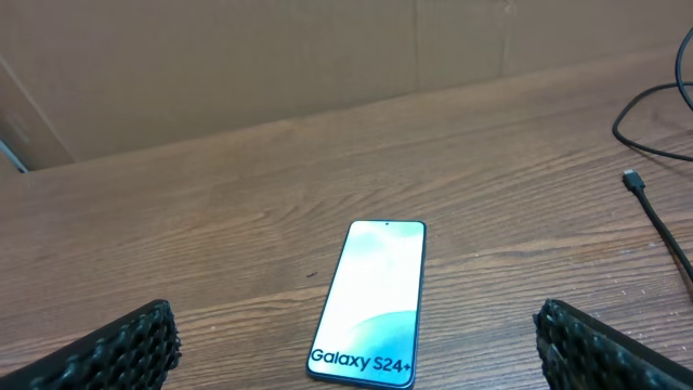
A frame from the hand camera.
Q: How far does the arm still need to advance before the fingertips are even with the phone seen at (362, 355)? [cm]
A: 9.7 cm
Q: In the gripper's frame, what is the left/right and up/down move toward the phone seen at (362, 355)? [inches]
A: 0.4 in right and 5.2 in down
